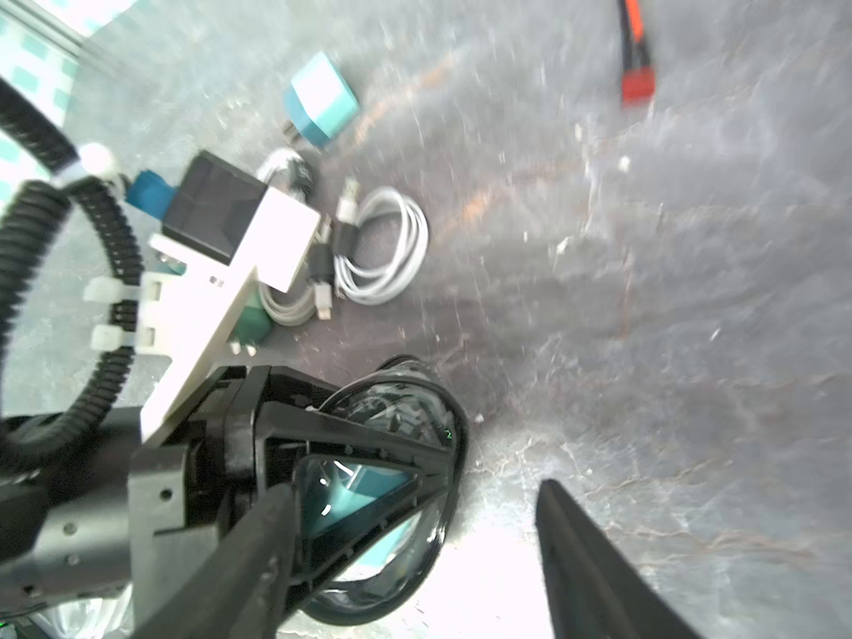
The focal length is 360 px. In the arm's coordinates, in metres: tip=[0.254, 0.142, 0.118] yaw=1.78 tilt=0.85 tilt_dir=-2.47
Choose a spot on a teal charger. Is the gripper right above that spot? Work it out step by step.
Teal charger: at (321, 103)
Where the gripper would land: (502, 470)
Error right in the picture ≈ -0.105 m
Error up in the picture ≈ 0.224 m
Picture right, in the arm's axes = (cos(yaw), sin(yaw)) = (cos(1.78), sin(1.78)) = (-0.208, 0.978)
Picture up, in the arm's axes = (-sin(yaw), cos(yaw)) = (-0.978, -0.208)
Move = error right · picture right + error up · picture up = -0.105 · (-0.208, 0.978) + 0.224 · (-0.978, -0.208) = (-0.197, -0.149) m
Target = tip + move = (0.254, 0.142) + (-0.197, -0.149) = (0.057, -0.007) m
Distance to move = √((-0.197)² + (-0.149)²) = 0.247 m
Lined up (within 0.02 m)? 0.247 ≥ 0.02, so no
